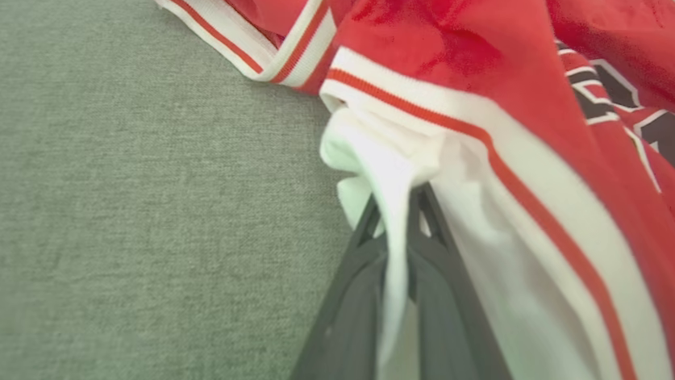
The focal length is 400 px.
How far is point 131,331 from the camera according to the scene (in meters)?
0.122

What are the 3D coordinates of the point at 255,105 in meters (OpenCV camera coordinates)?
(-0.034, -0.036, 0.171)

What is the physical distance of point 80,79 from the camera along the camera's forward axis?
176mm

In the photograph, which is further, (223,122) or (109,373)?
(223,122)

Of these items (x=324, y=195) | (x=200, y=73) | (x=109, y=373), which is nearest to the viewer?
(x=109, y=373)

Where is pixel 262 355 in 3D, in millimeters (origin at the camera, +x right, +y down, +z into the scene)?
(-21, 48, 119)

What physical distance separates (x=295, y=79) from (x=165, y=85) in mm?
55

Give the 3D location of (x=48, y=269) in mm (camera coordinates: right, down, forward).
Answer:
(-87, 24, 130)

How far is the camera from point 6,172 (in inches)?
5.84

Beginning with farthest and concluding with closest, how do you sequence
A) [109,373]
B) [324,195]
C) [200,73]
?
[200,73]
[324,195]
[109,373]

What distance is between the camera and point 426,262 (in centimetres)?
7.6

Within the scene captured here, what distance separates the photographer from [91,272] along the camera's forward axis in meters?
0.130

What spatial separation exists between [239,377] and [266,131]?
8.9 centimetres

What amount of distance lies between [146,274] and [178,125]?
61 mm

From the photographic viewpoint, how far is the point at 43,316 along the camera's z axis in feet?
0.404

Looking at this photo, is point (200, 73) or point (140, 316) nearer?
point (140, 316)

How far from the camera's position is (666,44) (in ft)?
0.481

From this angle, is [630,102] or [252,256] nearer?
[252,256]

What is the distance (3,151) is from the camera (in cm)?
15.3

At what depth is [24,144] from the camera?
6.10 inches

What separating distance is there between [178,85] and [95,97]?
1.24 inches

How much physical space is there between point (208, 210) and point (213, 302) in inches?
1.27

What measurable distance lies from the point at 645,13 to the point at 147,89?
306 millimetres
